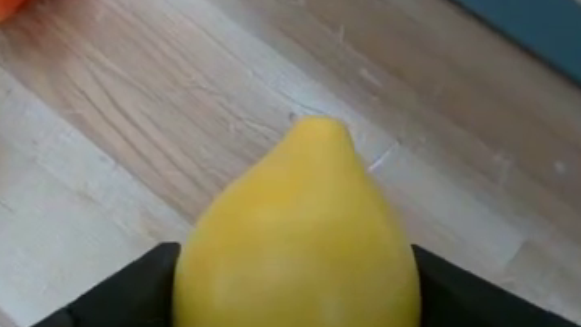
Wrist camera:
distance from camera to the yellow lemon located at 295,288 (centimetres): 8.0
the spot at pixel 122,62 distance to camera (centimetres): 12.4
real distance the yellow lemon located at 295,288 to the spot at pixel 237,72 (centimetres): 6.1
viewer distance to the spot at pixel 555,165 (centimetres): 12.1
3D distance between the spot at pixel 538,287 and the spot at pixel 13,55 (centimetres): 13.3
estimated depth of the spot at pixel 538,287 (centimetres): 11.8
